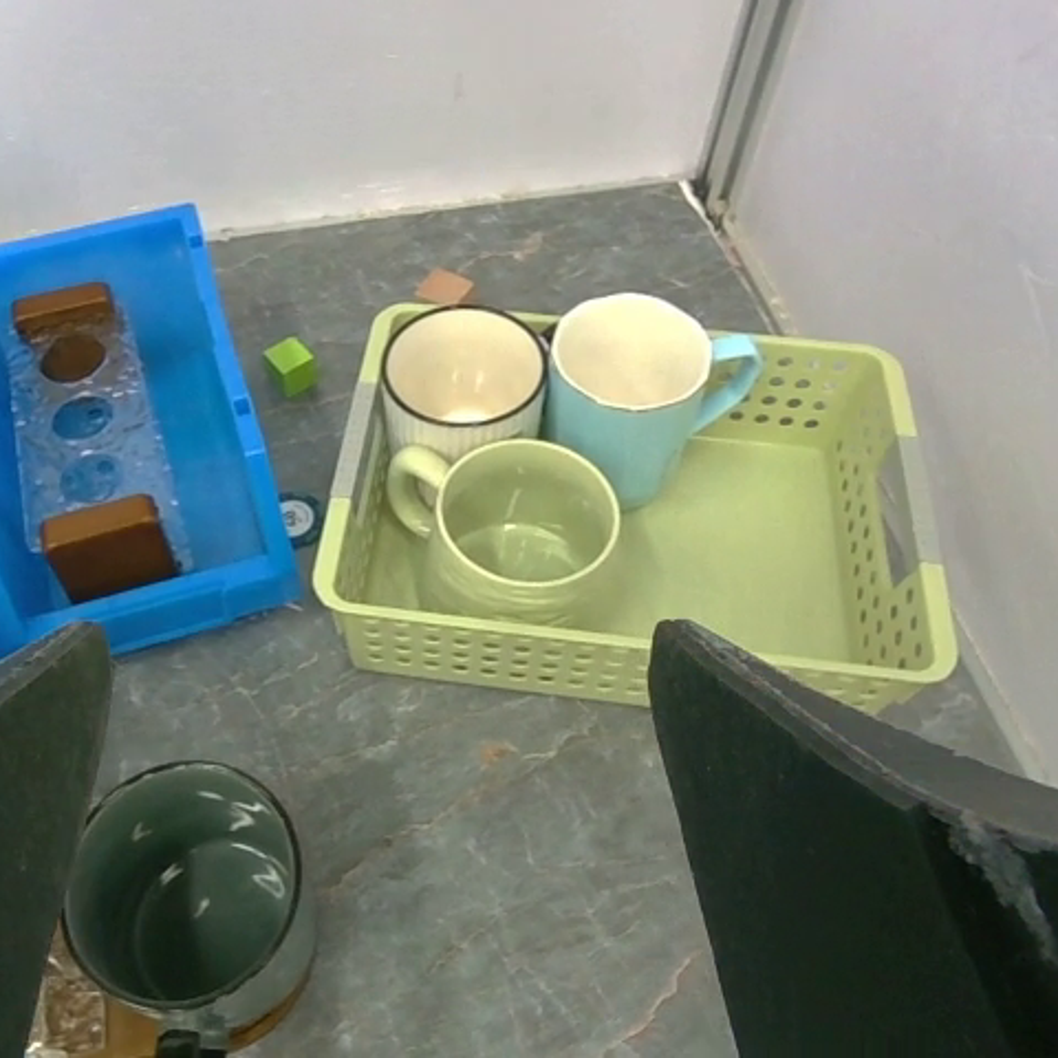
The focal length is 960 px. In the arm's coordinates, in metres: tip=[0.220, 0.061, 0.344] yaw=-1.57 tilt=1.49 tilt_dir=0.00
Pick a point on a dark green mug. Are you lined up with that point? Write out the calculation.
Dark green mug: pixel (188, 915)
Going straight down, the gripper lands at: (413, 993)
Error right in the image ≈ -0.098 m
Error up in the image ≈ 0.027 m
Image right, in the arm's axes = (cos(yaw), sin(yaw)) = (cos(-1.57), sin(-1.57)) = (0.001, -1.000)
Image up, in the arm's axes = (-sin(yaw), cos(yaw)) = (1.000, 0.001)
Move = error right * image right + error up * image up = -0.098 * (0.001, -1.000) + 0.027 * (1.000, 0.001) = (0.027, 0.098) m
Target = tip + move = (0.220, 0.061) + (0.027, 0.098) = (0.247, 0.159) m
Length of the move = sqrt(0.027^2 + 0.098^2) = 0.102 m
Lined up (within 0.02 m)? 0.102 >= 0.02, so no
